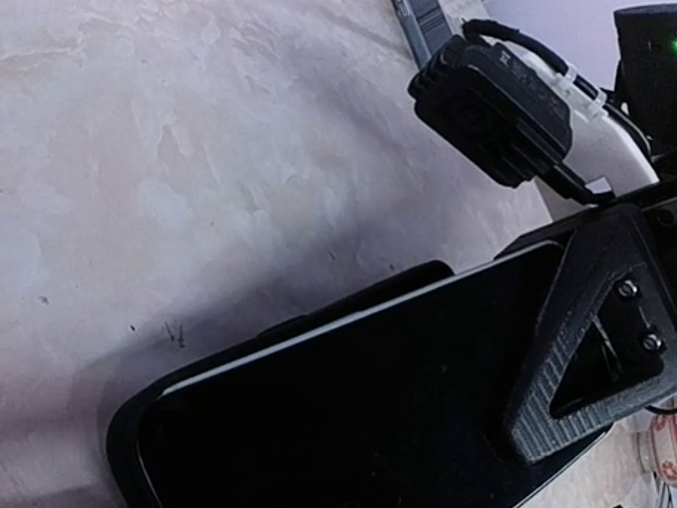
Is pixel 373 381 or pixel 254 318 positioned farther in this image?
pixel 254 318

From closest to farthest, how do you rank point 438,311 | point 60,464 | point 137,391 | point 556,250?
point 60,464 < point 137,391 < point 438,311 < point 556,250

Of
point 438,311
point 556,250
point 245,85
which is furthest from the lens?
point 245,85

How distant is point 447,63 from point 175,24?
0.095m

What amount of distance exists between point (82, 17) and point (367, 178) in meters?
0.135

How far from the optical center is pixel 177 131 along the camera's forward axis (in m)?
0.153

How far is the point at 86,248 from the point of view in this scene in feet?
0.384

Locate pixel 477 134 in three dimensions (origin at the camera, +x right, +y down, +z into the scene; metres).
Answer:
(0.047, -0.041, 0.172)

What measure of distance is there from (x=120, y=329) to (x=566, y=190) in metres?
0.156

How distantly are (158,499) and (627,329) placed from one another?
0.482 ft

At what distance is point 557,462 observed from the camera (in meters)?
0.139

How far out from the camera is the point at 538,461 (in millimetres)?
134

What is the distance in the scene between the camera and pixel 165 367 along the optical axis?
0.122 meters

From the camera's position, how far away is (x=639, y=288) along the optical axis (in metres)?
0.149

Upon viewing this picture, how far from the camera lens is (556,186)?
181 millimetres

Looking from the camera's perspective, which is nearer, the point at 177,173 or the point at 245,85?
the point at 177,173

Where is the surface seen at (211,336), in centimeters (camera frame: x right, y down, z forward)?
(-3.4, 2.2, 13.6)

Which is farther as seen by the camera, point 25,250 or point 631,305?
point 631,305

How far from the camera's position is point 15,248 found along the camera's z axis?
103 millimetres

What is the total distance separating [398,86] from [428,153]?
44 millimetres

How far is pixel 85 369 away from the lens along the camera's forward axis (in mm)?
106

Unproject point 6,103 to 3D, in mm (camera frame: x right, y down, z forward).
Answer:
(-83, -39, 111)

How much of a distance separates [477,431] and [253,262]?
0.268ft
